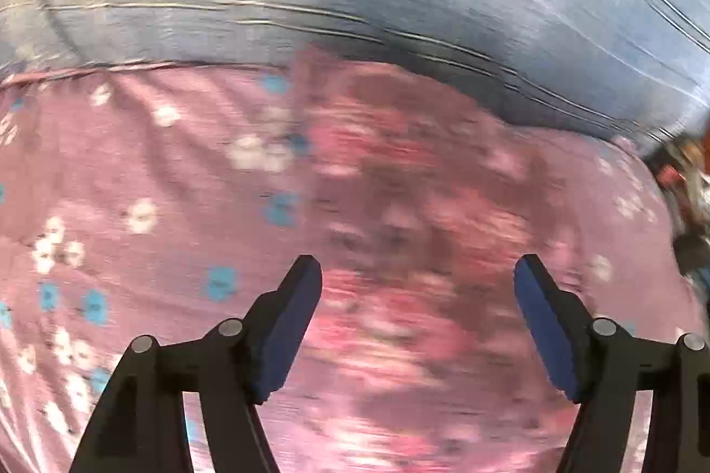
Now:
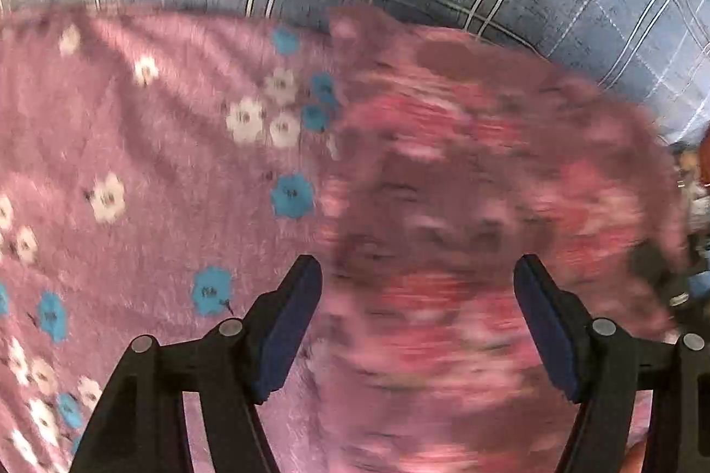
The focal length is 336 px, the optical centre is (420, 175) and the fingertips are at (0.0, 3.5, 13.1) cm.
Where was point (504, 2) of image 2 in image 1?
[459, 25]
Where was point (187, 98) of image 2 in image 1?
[200, 135]
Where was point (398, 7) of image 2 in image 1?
[364, 43]
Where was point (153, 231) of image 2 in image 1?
[176, 240]
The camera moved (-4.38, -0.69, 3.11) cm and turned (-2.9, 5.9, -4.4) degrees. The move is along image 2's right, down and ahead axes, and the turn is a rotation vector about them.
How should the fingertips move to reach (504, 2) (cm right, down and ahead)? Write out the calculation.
In image 1: (459, 25)
Lens distortion: too large to triangulate
Depth ≈ 21.1 cm
Right of the camera ≈ 5.9 cm
Down from the camera ≈ -12.3 cm
From the fingertips = (right, down, depth) - fingertips = (5.9, -12.3, 21.1) - (0.0, 3.5, 13.1) = (5.9, -15.8, 8.0) cm
Between the fingers? no
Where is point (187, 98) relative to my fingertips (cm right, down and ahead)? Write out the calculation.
In image 1: (200, 135)
Lens distortion: too large to triangulate
Depth ≈ 14.6 cm
Right of the camera ≈ -12.6 cm
Down from the camera ≈ -4.2 cm
From the fingertips = (right, down, depth) - fingertips = (-12.6, -4.2, 14.6) - (0.0, 3.5, 13.1) = (-12.6, -7.7, 1.5) cm
Between the fingers? no
